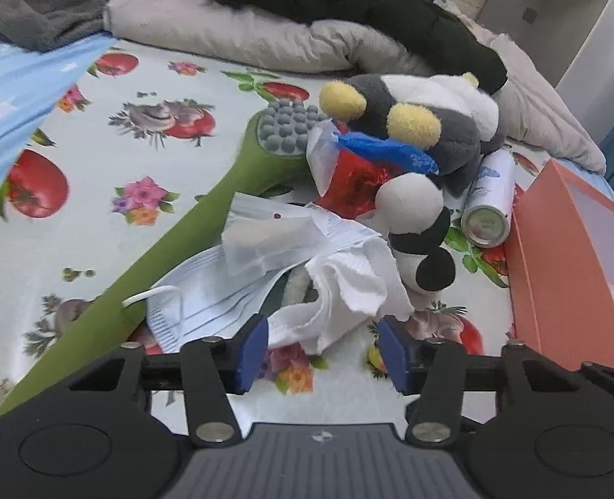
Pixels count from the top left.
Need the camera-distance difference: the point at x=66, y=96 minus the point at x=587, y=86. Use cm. -118.6
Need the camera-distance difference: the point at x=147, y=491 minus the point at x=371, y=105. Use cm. -35.2
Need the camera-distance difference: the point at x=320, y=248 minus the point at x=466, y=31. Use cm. -27.9
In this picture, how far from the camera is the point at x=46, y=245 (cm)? 23.7
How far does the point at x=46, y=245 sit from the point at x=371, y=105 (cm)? 36.1
